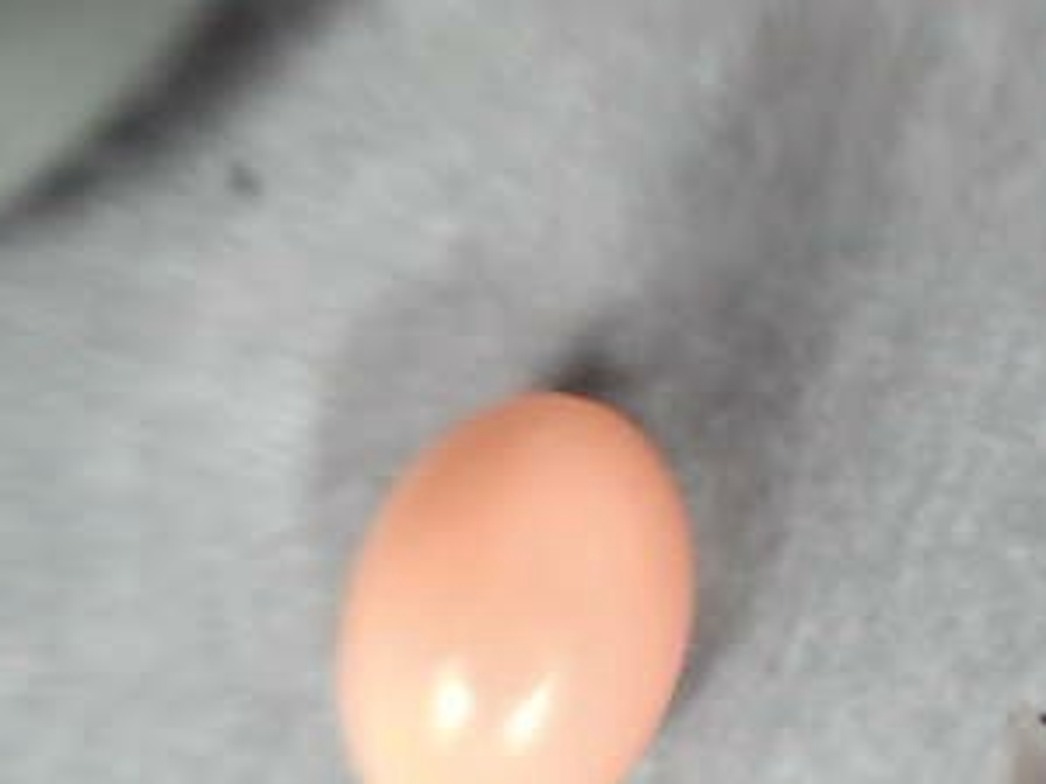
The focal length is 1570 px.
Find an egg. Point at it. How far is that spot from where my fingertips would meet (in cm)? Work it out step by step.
Where the fingertips would meet: pixel (502, 747), depth ≈ 13.4 cm
Egg: pixel (519, 603), depth ≈ 18.7 cm
Forward = object depth − fingertip depth = 18.7 − 13.4 = 5.3 cm
Right of the fingertips ≈ 0.2 cm
Down from the fingertips ≈ -0.7 cm
Straight-line distance = √(forward² + right² + down²) = √(5.3² + 0.2² + (-0.7)²) = 5.3 cm
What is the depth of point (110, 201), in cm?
23.6
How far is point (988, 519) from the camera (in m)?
0.21
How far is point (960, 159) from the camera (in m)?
0.21
